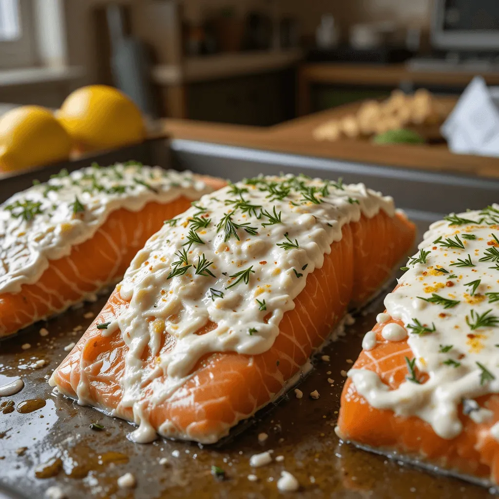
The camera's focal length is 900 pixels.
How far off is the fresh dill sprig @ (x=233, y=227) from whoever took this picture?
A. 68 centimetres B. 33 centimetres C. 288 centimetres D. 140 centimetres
B. 33 centimetres
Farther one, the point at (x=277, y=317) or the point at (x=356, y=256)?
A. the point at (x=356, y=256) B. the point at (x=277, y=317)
A. the point at (x=356, y=256)
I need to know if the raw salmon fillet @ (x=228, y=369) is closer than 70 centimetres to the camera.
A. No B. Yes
B. Yes
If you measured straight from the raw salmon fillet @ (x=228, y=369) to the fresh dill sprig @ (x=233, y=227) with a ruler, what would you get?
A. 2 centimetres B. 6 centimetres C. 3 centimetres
B. 6 centimetres
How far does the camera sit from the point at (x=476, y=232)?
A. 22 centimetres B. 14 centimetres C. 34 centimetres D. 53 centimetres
C. 34 centimetres
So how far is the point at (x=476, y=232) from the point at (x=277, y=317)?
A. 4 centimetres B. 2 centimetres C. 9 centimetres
C. 9 centimetres
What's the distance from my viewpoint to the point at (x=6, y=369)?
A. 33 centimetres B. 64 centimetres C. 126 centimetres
A. 33 centimetres
